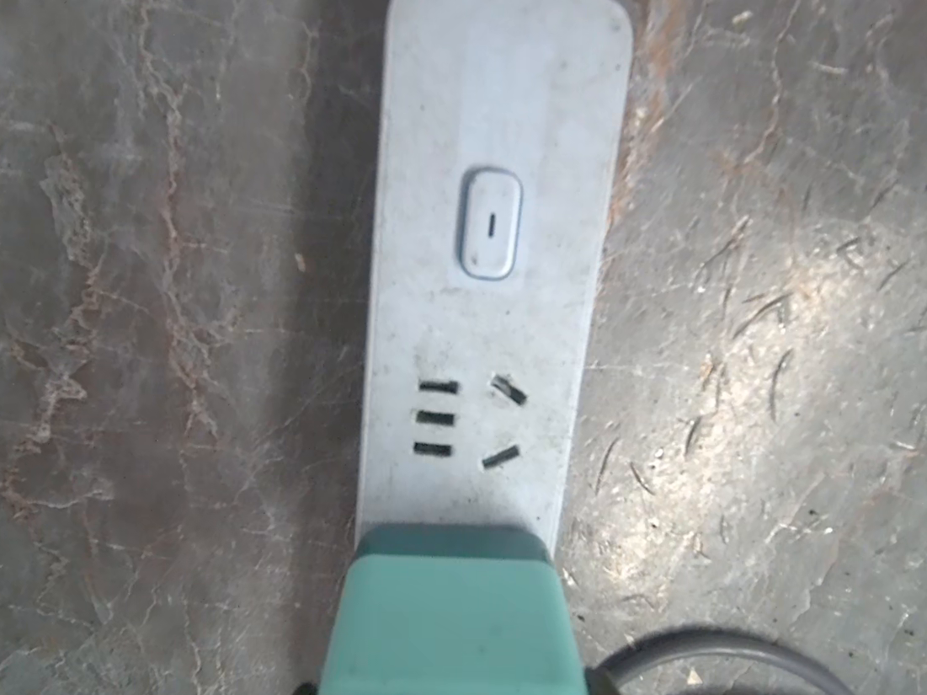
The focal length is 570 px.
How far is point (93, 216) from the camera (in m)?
0.123
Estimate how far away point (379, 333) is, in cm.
10.7
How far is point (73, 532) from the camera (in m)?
0.143
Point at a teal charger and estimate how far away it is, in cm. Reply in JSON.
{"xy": [455, 663], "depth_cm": 8.1}
